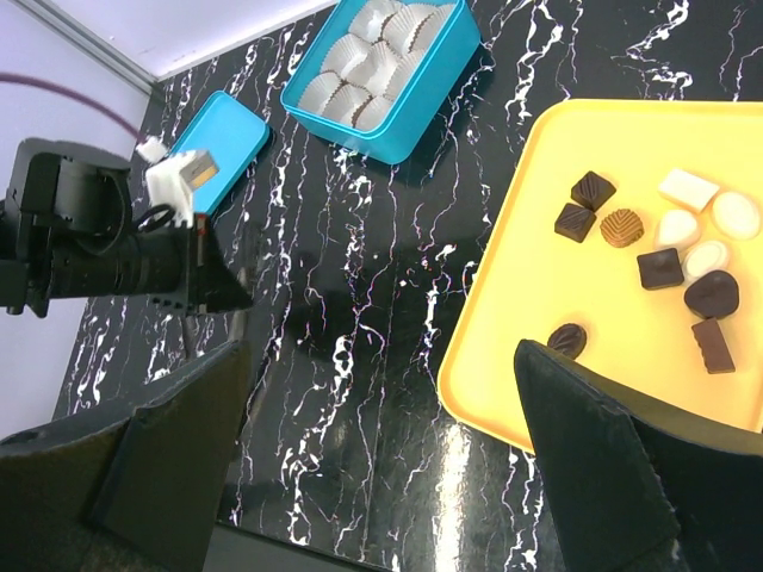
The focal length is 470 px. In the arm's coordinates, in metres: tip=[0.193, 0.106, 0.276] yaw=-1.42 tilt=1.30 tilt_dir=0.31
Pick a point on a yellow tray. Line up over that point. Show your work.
Yellow tray: pixel (541, 280)
Going straight down, the gripper lands at: (557, 426)
Gap right in the picture ≈ 0.005 m (measured in the arm's xy plane; from this camera angle, the point appears left of the landing spot)
Gap up in the picture ≈ 0.121 m
Picture right, in the arm's axes = (cos(yaw), sin(yaw)) = (cos(-1.42), sin(-1.42)) = (0.150, -0.989)
Picture up, in the arm's axes = (-sin(yaw), cos(yaw)) = (0.989, 0.150)
Move = gap right × picture right + gap up × picture up = 0.005 × (0.150, -0.989) + 0.121 × (0.989, 0.150) = (0.120, 0.013) m
New position = tip + move = (0.193, 0.106) + (0.120, 0.013) = (0.313, 0.119) m
Distance to move = √(0.120² + 0.013²) = 0.121 m
Lined up before moving (within 0.02 m)? 0.121 ≥ 0.02, so no
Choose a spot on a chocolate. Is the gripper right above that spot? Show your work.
Chocolate: pixel (711, 297)
Going straight down, the gripper lands at: (557, 426)
Gap right in the picture ≈ 0.118 m
Gap up in the picture ≈ 0.077 m
Picture right, in the arm's axes = (cos(yaw), sin(yaw)) = (cos(-1.42), sin(-1.42)) = (0.150, -0.989)
Picture up, in the arm's axes = (-sin(yaw), cos(yaw)) = (0.989, 0.150)
Move = gap right × picture right + gap up × picture up = 0.118 × (0.150, -0.989) + 0.077 × (0.989, 0.150) = (0.094, -0.105) m
New position = tip + move = (0.193, 0.106) + (0.094, -0.105) = (0.287, 0.001) m
Distance to move = √(0.094² + (-0.105)²) = 0.141 m
Lined up (within 0.02 m)? 0.141 ≥ 0.02, so no
